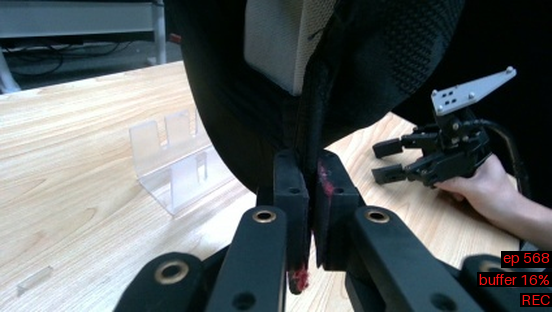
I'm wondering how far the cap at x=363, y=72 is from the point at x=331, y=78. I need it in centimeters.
roughly 0.9 centimetres

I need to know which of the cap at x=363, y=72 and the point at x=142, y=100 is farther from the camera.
the point at x=142, y=100

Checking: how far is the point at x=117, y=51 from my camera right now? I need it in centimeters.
roughly 189.2 centimetres

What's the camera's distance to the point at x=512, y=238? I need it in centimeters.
roughly 36.4 centimetres

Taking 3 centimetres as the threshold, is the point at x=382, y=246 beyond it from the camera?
yes

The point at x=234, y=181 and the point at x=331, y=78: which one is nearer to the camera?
the point at x=331, y=78

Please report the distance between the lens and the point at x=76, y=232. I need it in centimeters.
roughly 24.7 centimetres

